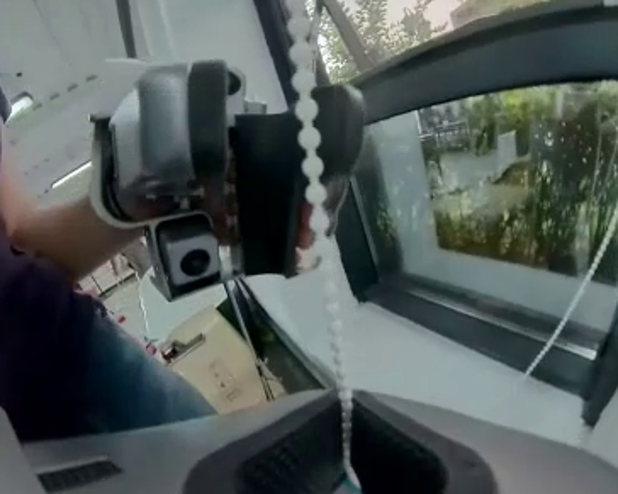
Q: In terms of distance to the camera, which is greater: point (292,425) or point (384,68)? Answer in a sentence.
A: Point (384,68), it's more distant.
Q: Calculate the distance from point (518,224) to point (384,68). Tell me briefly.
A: Approximately 471 mm.
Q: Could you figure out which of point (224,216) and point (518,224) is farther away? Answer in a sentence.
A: The farther one is point (518,224).
